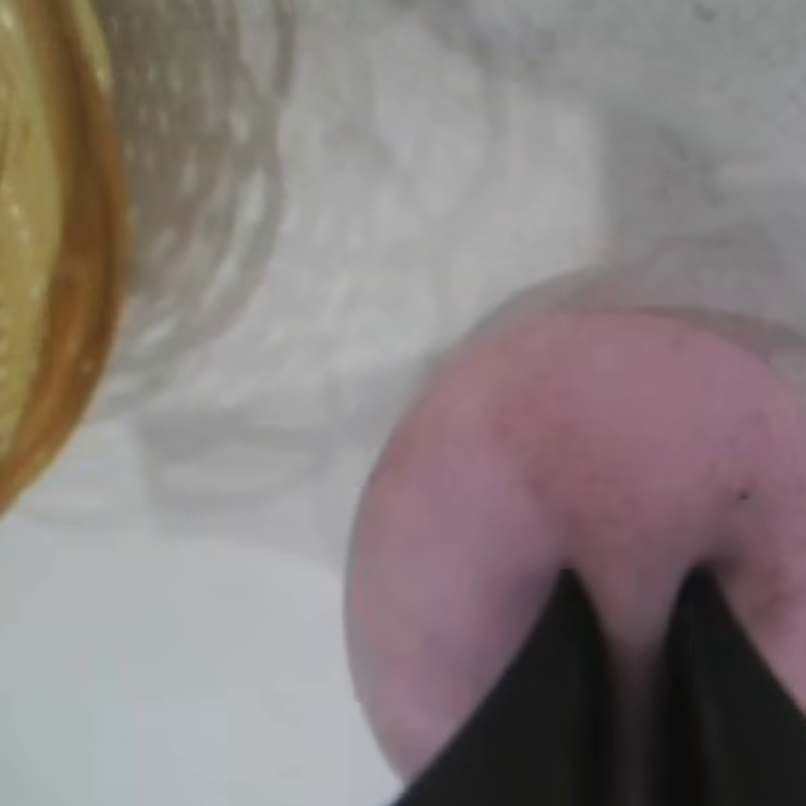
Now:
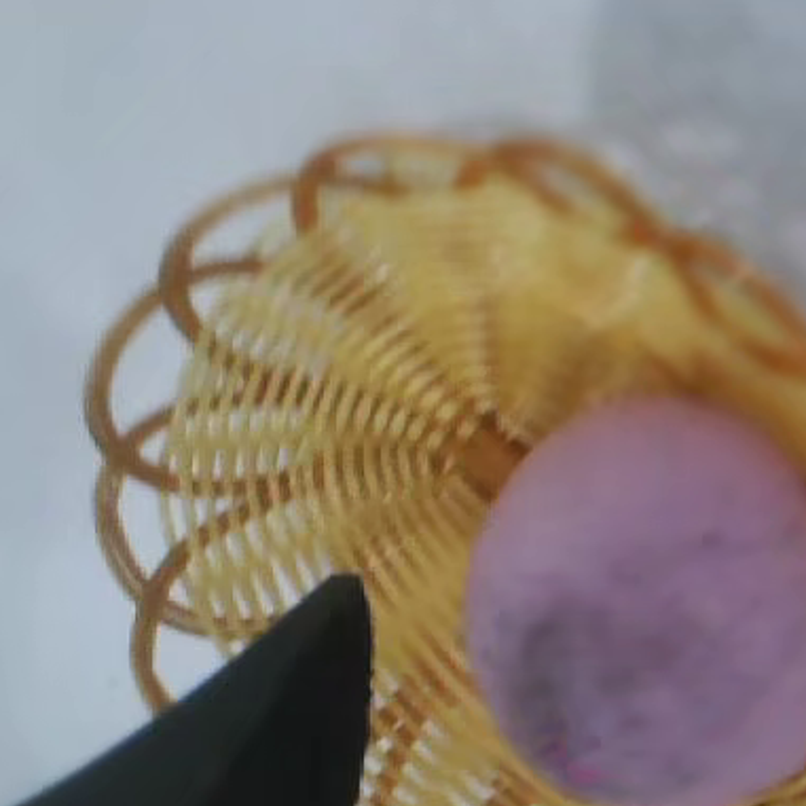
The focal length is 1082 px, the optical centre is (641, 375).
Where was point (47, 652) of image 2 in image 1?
out of view
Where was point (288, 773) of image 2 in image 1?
on the gripper
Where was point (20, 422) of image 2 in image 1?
out of view
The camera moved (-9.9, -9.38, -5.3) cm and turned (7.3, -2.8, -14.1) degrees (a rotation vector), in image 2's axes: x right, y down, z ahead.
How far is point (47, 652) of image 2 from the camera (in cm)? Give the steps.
Match in image 1: out of view, so can't triangulate
Depth by eye ~ 24.0 cm
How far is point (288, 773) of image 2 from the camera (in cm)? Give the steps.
Match in image 1: it moves with the camera, so can't triangulate
Depth by eye ~ 9.6 cm
